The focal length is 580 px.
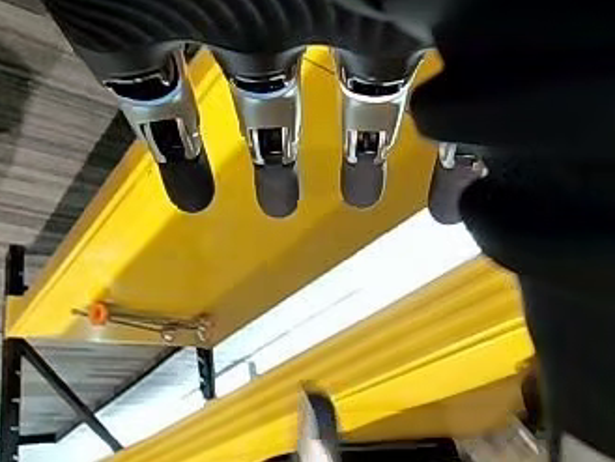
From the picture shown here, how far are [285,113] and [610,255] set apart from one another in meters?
0.099

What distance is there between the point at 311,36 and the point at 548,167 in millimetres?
42

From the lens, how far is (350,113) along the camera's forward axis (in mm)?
167

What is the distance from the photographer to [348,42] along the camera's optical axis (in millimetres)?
96

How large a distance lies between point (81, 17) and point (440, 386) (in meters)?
0.292

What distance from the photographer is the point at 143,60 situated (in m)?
0.109

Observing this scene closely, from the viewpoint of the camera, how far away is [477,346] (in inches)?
11.06

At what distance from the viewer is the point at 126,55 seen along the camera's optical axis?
0.351 feet

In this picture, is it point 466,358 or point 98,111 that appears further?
point 98,111

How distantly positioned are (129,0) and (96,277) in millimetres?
807

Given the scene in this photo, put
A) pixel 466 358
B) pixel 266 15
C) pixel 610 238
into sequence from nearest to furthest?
pixel 610 238 → pixel 266 15 → pixel 466 358

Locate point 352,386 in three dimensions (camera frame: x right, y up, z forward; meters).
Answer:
(0.026, -0.090, 0.327)

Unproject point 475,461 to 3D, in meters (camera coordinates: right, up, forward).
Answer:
(0.074, -0.101, 0.244)

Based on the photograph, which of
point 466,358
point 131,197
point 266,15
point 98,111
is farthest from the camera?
point 98,111

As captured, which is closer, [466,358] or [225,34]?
[225,34]

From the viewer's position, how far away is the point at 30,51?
83.5 centimetres

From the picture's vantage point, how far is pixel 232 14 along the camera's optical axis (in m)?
0.099

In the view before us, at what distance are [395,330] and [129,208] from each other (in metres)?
0.498

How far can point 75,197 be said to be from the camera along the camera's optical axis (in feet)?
3.557

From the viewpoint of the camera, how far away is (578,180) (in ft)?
0.256

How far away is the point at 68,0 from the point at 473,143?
0.068 m

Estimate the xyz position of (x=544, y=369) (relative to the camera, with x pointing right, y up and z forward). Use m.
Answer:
(0.042, -0.025, 0.101)
